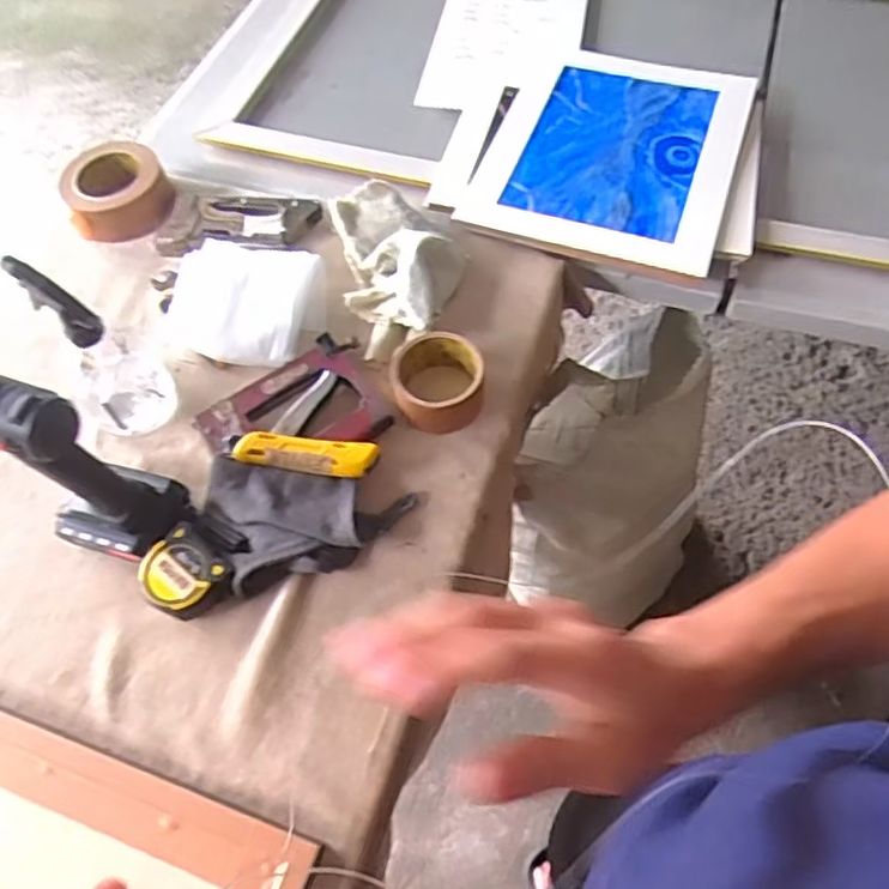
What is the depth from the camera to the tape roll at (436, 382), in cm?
69.8
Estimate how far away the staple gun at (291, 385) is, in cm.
70.5
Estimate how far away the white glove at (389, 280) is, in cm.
78.3
